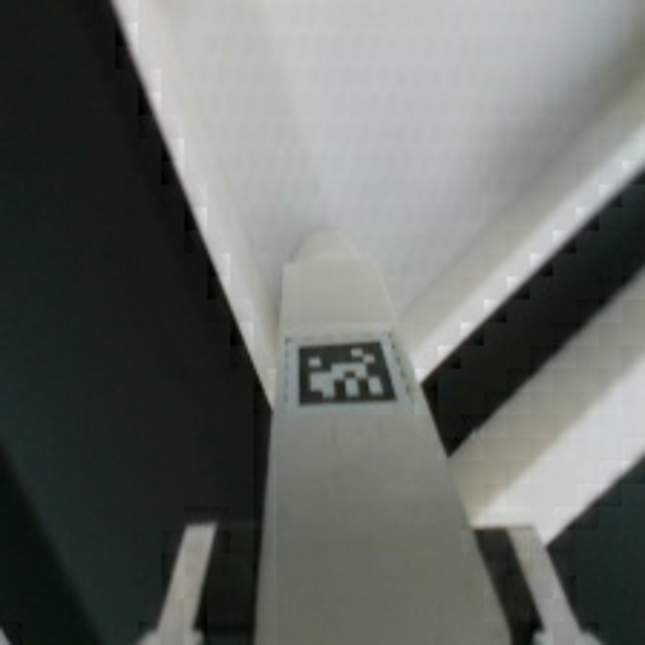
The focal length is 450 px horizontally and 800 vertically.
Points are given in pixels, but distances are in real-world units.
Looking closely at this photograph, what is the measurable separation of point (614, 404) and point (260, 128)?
14.0cm

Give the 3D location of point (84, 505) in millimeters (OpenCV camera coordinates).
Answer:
(-101, 44, 191)

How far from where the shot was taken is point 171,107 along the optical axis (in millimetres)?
139

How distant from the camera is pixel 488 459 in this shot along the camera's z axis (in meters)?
0.180

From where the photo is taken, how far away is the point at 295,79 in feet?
0.548

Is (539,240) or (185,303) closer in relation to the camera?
(539,240)

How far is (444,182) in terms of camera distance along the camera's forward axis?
0.175m

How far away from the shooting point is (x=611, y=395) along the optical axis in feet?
0.532

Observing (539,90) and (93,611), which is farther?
(93,611)

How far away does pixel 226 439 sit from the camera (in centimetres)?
18.9

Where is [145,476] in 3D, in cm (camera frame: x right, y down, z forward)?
(-7.6, 3.7, 19.0)

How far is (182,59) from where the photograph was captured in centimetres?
16.4

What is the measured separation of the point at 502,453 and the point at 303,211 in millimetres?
94

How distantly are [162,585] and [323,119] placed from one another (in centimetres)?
13.1

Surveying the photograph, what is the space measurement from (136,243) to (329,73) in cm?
8.2

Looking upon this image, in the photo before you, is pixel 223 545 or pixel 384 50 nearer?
pixel 223 545

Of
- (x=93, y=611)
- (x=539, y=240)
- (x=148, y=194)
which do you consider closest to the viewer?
(x=539, y=240)

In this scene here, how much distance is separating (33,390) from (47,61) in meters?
0.073

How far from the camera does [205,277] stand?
0.584ft

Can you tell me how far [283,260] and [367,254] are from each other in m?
0.033

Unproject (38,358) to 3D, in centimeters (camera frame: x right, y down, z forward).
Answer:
(-11.4, 0.9, 18.0)

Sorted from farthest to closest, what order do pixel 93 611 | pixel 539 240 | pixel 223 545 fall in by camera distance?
pixel 93 611 → pixel 539 240 → pixel 223 545

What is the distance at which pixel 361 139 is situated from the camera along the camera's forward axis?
0.171 m
